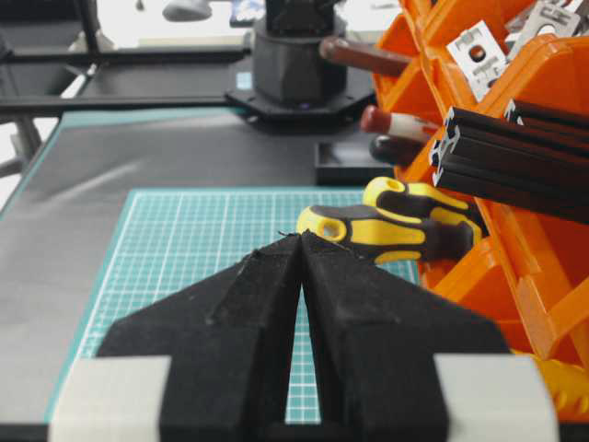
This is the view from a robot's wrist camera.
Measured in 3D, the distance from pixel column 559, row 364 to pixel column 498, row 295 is 3.8cm.
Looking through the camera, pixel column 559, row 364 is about 25.7cm away.
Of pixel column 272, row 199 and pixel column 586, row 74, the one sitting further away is pixel column 272, row 199.
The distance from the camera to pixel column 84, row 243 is 54.7cm.
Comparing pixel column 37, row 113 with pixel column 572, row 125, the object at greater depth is pixel column 37, row 113.
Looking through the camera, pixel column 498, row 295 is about 26.5cm away.
